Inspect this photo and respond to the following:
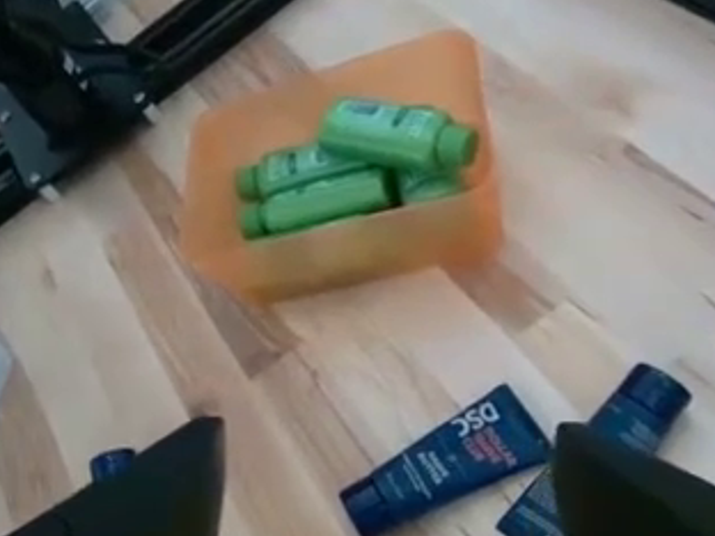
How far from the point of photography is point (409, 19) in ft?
1.907

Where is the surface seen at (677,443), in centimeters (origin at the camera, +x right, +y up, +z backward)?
(14.9, -8.2, -34.8)

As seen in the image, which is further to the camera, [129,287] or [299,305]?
[129,287]

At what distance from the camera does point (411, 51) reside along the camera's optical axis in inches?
18.33

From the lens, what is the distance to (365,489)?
0.358 m

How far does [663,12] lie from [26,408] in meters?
0.500

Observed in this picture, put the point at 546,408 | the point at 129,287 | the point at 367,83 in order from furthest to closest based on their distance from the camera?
the point at 129,287 → the point at 367,83 → the point at 546,408

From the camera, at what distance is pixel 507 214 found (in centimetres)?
45.2

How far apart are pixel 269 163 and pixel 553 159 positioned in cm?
18.3

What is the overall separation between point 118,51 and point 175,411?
1.088 feet

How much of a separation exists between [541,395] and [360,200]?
159 millimetres

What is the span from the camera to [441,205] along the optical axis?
396 mm

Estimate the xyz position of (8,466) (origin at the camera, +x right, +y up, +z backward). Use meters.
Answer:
(-0.235, -0.133, -0.477)

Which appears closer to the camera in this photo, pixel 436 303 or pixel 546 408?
pixel 546 408

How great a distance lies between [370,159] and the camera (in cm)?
45.8

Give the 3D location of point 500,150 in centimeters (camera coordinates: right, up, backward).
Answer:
(9.0, 7.4, -48.0)

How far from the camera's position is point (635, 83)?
47.3 centimetres

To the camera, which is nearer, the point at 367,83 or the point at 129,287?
the point at 367,83

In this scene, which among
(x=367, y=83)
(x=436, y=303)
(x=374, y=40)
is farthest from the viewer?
(x=374, y=40)

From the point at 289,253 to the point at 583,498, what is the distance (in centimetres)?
34.7

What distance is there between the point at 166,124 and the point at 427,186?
10.70 inches

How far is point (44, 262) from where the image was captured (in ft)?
1.893

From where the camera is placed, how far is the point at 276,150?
1.676 feet
